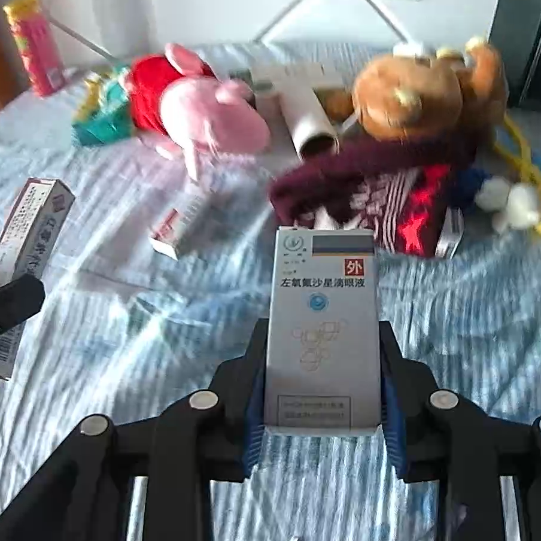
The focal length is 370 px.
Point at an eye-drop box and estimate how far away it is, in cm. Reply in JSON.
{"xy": [324, 330], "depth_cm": 9.6}
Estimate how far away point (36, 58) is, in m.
0.449
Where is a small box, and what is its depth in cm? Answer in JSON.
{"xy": [183, 225], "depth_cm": 30.8}
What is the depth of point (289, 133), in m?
0.380
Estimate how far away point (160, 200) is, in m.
0.346
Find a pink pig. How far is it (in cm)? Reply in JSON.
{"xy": [201, 108], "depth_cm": 30.6}
